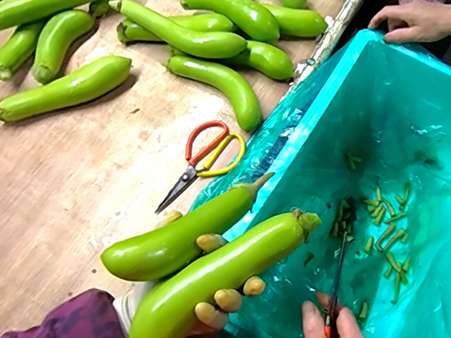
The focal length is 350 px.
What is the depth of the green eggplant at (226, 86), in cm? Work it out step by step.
Opposite edges: (170, 56), (257, 126)
Physical size ≈ 19.2 cm
Size in the image = √((257 - 170)² + (126 - 56)²) = 112 px
Distance = focal length × physical size / size in the image = 350 × 19.2 / 112 = 60.0 cm
